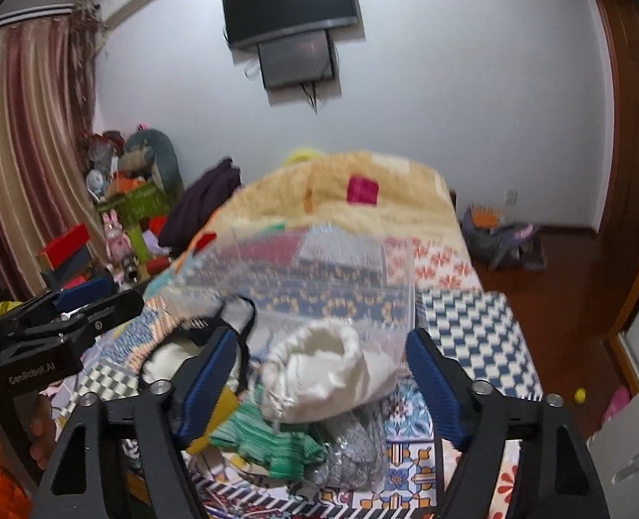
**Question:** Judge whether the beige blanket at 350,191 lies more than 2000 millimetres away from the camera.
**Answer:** no

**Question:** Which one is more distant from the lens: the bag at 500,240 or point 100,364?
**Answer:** bag at 500,240

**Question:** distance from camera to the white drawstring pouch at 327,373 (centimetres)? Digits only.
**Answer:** 16.8

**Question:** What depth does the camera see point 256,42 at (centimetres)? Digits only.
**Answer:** 111.9

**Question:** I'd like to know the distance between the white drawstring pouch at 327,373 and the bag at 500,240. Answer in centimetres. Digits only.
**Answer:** 132.7

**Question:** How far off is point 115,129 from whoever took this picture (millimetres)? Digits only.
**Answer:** 1562

